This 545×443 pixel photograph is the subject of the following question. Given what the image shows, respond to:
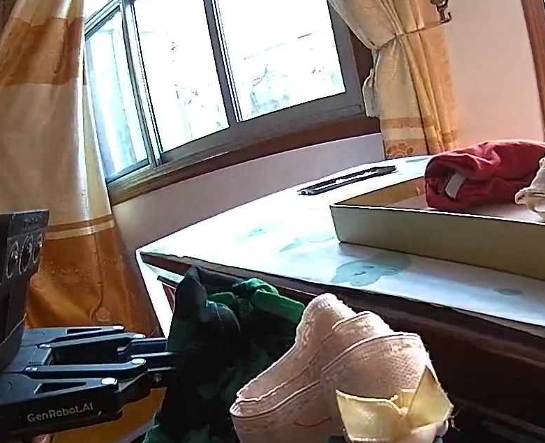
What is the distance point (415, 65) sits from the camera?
3.747 feet

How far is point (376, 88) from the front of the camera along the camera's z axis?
1.21m

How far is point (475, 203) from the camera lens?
0.33m

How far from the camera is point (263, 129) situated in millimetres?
1649

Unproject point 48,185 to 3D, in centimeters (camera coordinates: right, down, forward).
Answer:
(-105.9, -23.5, 183.6)

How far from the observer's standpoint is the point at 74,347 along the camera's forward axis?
237 millimetres

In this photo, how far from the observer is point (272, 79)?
163.9 centimetres

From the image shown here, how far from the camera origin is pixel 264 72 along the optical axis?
1.65 meters

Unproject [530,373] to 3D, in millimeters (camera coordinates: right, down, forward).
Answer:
(97, 54, 133)

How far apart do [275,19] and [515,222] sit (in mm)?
1596

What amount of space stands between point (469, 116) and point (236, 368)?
1.17 meters

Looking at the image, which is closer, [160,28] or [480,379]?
[480,379]

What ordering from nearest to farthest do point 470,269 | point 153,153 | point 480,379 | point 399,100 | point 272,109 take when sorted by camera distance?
point 480,379 < point 470,269 < point 399,100 < point 272,109 < point 153,153

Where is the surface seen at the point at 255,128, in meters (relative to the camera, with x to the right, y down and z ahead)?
(-0.080, -0.369, 1.674)

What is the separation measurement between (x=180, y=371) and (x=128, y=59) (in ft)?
7.09

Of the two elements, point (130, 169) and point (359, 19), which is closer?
point (359, 19)

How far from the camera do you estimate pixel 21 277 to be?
8.48 inches

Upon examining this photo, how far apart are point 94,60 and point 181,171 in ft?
3.49

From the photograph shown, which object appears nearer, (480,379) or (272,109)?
(480,379)

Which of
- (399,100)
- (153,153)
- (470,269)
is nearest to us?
(470,269)

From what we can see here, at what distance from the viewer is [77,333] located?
252 mm

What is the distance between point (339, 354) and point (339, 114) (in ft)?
4.53

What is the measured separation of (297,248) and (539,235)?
20.3cm
